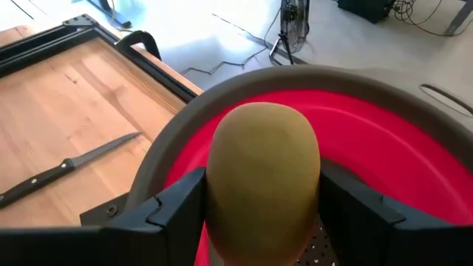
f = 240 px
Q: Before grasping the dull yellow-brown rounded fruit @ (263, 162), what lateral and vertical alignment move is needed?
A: Left 0.2cm, then up 1.5cm
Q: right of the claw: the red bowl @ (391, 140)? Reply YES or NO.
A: YES
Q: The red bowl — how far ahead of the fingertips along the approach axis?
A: 6.2cm
